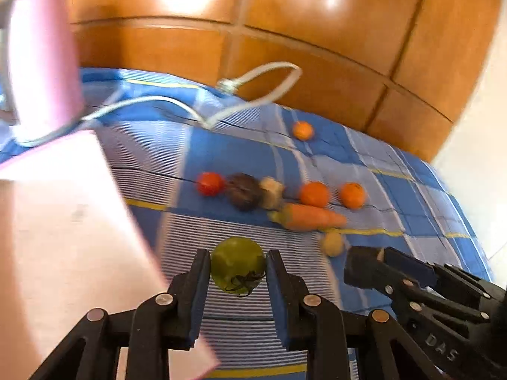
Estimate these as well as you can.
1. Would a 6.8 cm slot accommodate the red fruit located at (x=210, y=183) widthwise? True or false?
True.
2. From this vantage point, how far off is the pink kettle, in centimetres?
From where the picture was taken, the pink kettle is about 23.3 cm away.
